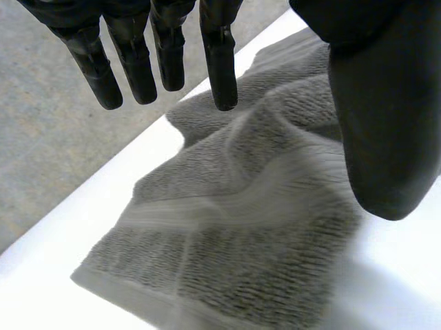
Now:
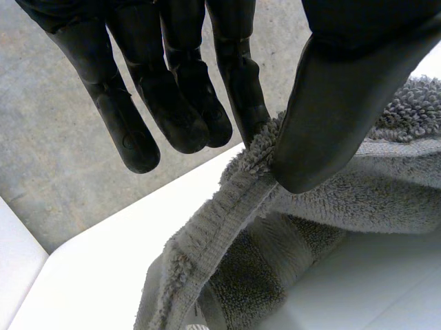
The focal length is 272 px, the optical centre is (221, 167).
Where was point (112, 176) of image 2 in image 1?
[39, 169]
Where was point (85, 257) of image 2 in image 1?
[26, 261]
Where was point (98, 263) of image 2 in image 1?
[40, 263]
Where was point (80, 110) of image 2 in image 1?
out of view
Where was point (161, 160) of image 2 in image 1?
[91, 140]
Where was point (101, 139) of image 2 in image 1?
[12, 131]
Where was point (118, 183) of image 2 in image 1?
[48, 175]
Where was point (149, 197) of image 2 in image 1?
[87, 182]
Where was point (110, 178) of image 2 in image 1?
[37, 171]
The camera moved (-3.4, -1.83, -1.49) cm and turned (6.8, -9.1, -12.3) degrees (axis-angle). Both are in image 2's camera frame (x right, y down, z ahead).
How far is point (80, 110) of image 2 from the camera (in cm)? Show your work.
Same point in image 1: out of view, so can't triangulate
Depth ≈ 57.4 cm
